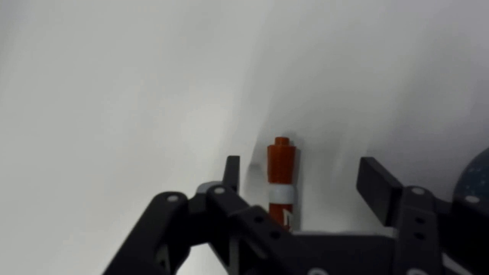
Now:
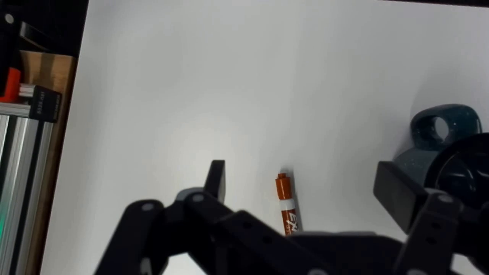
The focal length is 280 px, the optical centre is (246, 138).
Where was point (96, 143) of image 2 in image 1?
[7, 44]
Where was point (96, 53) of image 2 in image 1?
out of view
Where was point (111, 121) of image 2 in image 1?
[36, 14]
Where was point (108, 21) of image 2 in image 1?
out of view
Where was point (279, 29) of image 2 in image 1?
out of view
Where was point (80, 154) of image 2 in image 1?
out of view
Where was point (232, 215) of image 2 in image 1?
on the gripper
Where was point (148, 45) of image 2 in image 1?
out of view
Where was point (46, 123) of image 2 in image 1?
out of view
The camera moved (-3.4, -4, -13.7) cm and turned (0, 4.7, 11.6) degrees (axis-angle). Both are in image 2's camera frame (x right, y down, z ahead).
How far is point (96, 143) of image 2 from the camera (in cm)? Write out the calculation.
Same point in image 1: (7, 44)
Lens distortion: small
Corrected for the turn = (7, 44) rotated by (0, -4.7, -11.6) degrees = (-51, 93)
Parallax in x = -51 - 96 = -147 px
Pixels from centre = -51 - 246 = -297 px
Depth = (focal length * move right - pixels from centre * move ahead) / parallax = (280 * (-3.4) - (-297) * (-13.7)) / (-147) = (-952 - 4068.9) / (-147) = -5020.9 / (-147) = 34.2 cm
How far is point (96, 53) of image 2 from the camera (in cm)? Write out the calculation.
Same point in image 1: out of view, so can't triangulate
Depth by eye ~ 35.4 cm
